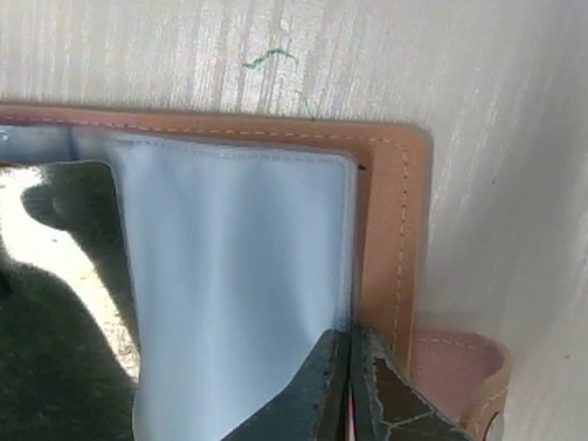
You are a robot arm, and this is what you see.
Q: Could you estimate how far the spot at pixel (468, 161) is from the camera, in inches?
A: About 5.4 in from the camera.
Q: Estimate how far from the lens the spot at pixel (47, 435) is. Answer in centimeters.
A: The depth is 16.5 cm.
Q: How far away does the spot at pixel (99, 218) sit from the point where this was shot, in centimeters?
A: Maybe 15.2 cm.
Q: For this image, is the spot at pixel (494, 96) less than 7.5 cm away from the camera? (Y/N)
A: N
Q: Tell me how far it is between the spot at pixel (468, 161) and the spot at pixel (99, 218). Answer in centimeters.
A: Looks like 7.6 cm.
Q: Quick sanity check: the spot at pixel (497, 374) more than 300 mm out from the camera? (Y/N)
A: N
